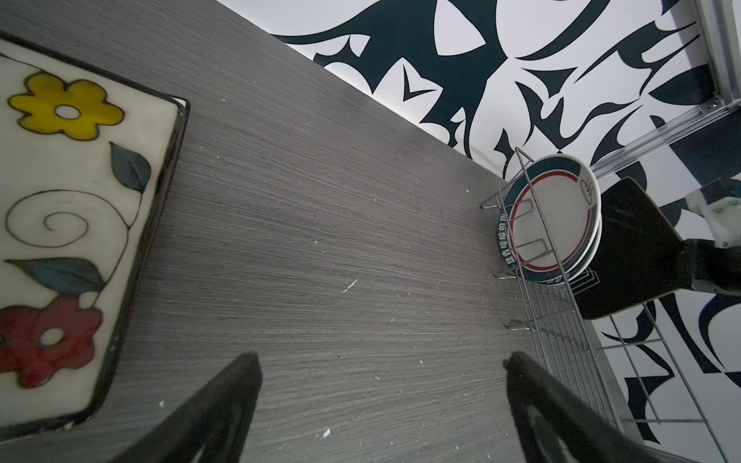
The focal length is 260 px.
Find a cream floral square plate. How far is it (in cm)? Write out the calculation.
Pixel: (91, 132)
Edges: (93, 67), (93, 412)
Size in pixels = 412 - 67 = 345 px
Actual size ~ 21.6 cm
Depth = focal length * actual size / size in pixels = 260 * 21.6 / 345 = 16.3 cm
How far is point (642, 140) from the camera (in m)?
0.663
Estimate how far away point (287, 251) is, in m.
0.251
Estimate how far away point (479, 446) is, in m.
0.285
